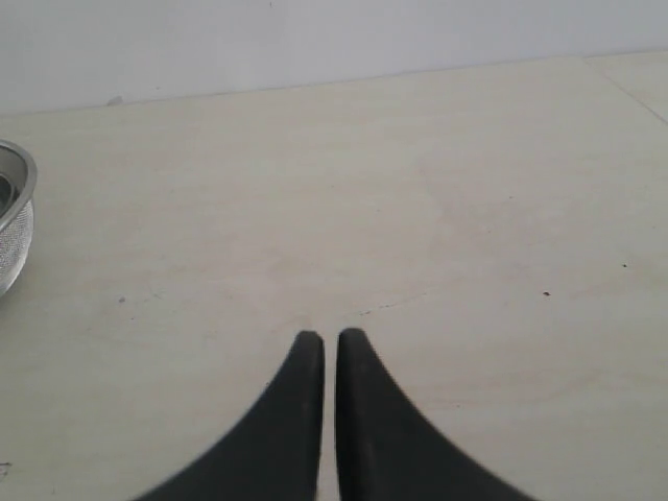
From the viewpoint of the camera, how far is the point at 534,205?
0.42 meters

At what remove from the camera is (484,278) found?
35.4 cm

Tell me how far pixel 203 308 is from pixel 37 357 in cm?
10.5

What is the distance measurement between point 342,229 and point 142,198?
197 millimetres

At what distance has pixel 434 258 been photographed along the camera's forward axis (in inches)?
14.77

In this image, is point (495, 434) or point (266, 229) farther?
point (266, 229)

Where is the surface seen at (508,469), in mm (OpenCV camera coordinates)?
(83, 114, 246)

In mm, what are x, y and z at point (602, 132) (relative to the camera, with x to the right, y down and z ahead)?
(264, -95, 508)

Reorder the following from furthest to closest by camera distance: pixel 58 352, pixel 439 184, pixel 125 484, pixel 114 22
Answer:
pixel 114 22 → pixel 439 184 → pixel 58 352 → pixel 125 484

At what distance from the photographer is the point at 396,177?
1.546 feet

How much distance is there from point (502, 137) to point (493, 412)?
0.32m

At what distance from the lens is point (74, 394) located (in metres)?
0.30

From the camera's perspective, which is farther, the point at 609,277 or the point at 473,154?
the point at 473,154

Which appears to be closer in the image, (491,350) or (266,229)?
(491,350)

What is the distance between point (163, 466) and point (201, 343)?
8.0cm

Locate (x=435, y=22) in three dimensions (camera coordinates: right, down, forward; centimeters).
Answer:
(12.7, -25.5, 63.9)

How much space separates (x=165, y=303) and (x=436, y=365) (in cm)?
18.9

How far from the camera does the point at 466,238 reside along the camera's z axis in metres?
0.39

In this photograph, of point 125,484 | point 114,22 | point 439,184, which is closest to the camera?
point 125,484

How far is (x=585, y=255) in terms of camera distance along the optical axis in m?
0.36

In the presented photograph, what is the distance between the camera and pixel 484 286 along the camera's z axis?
1.139ft

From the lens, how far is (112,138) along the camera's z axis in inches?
23.36

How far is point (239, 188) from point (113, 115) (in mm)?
273
